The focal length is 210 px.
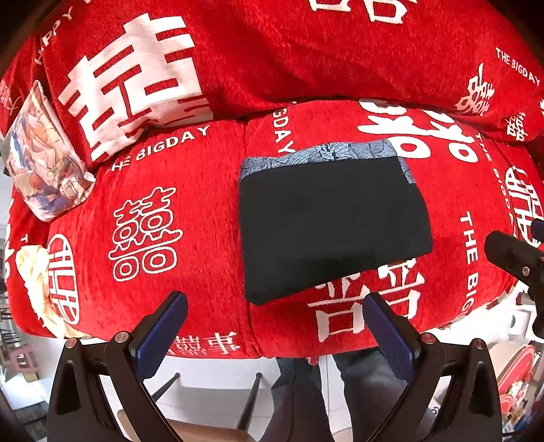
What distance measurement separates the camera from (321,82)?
1.129ft

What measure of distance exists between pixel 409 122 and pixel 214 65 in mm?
443

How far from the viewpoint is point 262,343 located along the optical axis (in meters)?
0.340

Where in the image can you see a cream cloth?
[34, 272]

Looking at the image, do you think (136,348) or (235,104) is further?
(235,104)

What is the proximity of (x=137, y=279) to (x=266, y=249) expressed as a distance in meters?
0.273

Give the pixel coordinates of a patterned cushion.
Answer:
(44,170)

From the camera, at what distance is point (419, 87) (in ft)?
1.017

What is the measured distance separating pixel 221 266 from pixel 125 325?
0.268 metres

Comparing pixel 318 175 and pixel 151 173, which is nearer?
pixel 318 175

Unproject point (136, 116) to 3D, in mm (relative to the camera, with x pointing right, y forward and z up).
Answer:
(-296, 327, 244)

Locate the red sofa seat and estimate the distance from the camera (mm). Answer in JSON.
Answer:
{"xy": [170, 177], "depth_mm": 386}

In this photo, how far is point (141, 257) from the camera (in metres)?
0.345

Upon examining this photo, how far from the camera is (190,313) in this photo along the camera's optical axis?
0.332 metres

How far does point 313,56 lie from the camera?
0.283m

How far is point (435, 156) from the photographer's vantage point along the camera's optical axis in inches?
13.58

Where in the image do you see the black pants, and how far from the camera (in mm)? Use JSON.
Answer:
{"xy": [333, 224], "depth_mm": 265}

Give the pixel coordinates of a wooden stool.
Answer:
[204, 428]

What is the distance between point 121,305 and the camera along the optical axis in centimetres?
32.9

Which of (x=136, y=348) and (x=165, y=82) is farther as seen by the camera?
(x=165, y=82)

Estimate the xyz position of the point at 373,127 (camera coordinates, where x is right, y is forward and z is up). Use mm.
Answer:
(214, 379, 224)

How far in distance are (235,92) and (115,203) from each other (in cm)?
35.5
